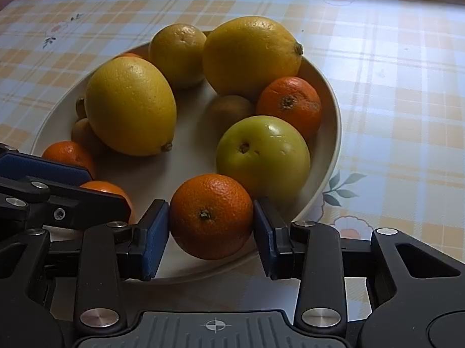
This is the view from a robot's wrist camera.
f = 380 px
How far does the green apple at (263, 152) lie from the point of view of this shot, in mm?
172 mm
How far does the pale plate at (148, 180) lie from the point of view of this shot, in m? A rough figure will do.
0.23 m
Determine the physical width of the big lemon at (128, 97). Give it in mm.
56 mm
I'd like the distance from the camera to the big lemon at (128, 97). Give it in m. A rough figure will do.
0.21 m
